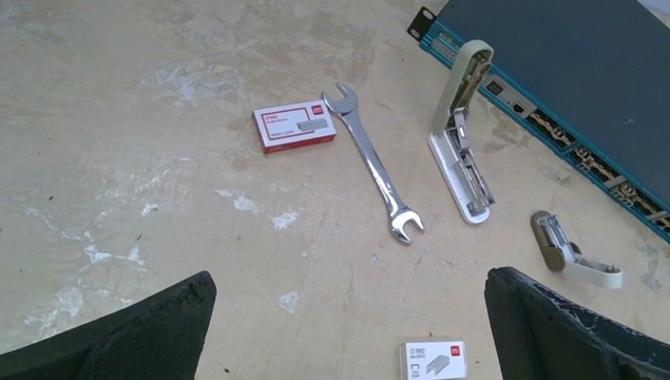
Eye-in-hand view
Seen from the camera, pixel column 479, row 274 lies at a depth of forty-three centimetres.
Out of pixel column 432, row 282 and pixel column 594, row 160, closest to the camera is pixel column 432, row 282.
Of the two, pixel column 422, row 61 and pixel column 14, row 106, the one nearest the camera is pixel column 14, row 106.
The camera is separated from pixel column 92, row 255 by thirty-five centimetres.
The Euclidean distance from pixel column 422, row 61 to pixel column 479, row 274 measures twenty-four centimetres.
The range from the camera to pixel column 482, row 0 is fifty centimetres.
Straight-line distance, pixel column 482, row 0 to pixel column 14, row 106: forty-six centimetres.
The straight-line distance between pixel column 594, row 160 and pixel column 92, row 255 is fifty centimetres.
